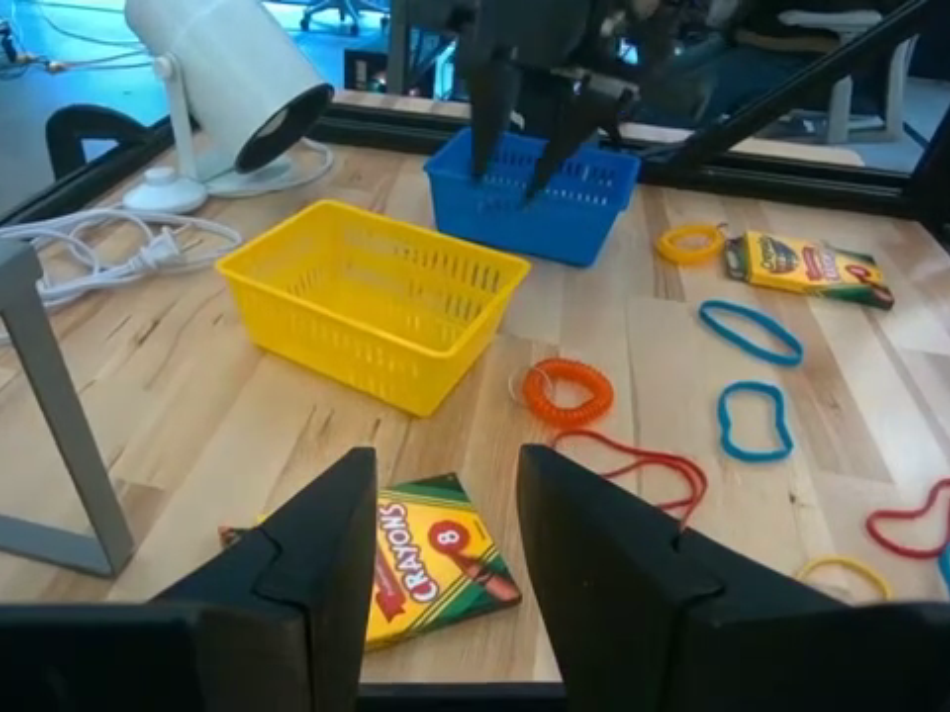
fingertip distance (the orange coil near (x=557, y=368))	29 centimeters.
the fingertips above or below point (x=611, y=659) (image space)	Above.
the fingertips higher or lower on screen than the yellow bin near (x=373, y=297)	Lower.
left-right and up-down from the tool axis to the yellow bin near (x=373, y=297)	3 centimeters left and 5 centimeters down.
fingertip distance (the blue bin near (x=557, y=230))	41 centimeters.
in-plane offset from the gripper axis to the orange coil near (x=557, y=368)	9 centimeters right and 8 centimeters down.
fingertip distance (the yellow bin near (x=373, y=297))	34 centimeters.
